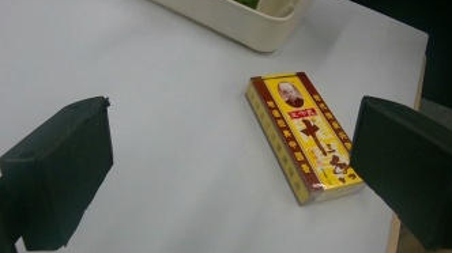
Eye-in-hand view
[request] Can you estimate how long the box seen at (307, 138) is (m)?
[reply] 0.120
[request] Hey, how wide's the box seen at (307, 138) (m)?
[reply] 0.063
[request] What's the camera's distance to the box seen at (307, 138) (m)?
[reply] 0.238
